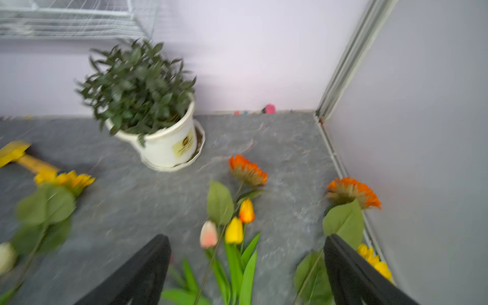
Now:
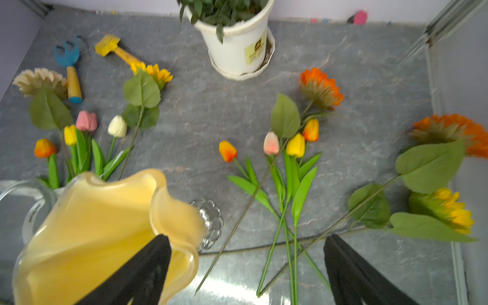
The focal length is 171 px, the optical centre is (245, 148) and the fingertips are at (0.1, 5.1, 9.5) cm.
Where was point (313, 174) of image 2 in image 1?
[255, 259]
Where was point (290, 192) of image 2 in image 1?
[236, 289]
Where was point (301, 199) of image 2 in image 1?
[247, 295]
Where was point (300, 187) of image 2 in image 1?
[244, 280]
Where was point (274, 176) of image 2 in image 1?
[216, 274]
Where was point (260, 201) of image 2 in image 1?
out of view
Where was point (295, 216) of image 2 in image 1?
out of view
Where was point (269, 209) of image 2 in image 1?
out of view
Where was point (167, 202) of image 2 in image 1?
out of view
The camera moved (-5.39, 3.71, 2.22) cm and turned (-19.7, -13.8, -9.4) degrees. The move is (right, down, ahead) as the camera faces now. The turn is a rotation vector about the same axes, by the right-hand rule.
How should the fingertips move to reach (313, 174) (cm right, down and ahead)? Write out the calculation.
In image 1: (255, 259)
Lens distortion: small
Without the rotation = (255, 259) rotated by (19.7, 13.8, 9.4) degrees = (281, 194)
Shift in x = 281 - 313 = -32 px
Pixels from centre = 281 - 245 = 36 px
Depth = (focal length · move right - pixels from centre · move ahead) / shift = (171 · (-5.39) - 36 · 2.22) / (-32) = (-921.69 - 79.92) / (-32) = -1001.61 / (-32) = 31.3 cm
Right of the camera ≈ 12.5 cm
Down from the camera ≈ 4.5 cm
Offset = (right, down, depth) - fingertips = (12.5, 4.5, 31.3) - (0.1, 5.1, 9.5) = (12.4, -0.6, 21.8) cm
If I closed now, would that point be between the fingertips? no
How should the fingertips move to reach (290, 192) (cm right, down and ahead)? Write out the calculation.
In image 1: (236, 289)
Lens distortion: small
Without the rotation = (236, 289) rotated by (19.7, 13.8, 9.4) degrees = (261, 210)
Shift in x = 261 - 290 = -29 px
Pixels from centre = 261 - 245 = 16 px
Depth = (focal length · move right - pixels from centre · move ahead) / shift = (171 · (-5.39) - 16 · 2.22) / (-29) = (-921.69 - 35.52) / (-29) = -957.21 / (-29) = 33.0 cm
Right of the camera ≈ 8.8 cm
Down from the camera ≈ 8.0 cm
Offset = (right, down, depth) - fingertips = (8.8, 8.0, 33.0) - (0.1, 5.1, 9.5) = (8.7, 2.9, 23.5) cm
If I closed now, would that point be between the fingertips? no
